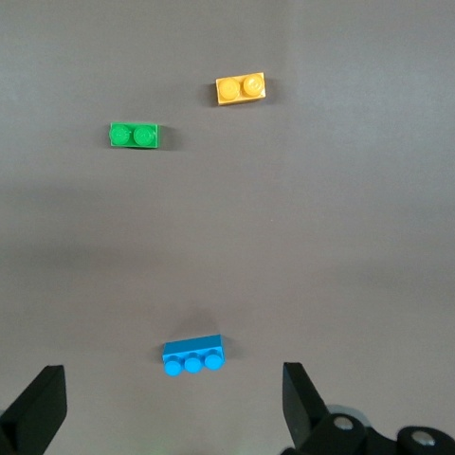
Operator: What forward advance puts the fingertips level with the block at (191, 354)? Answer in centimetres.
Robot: 40.7
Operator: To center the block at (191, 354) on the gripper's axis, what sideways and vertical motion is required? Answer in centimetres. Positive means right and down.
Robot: [-0.3, 17.1]
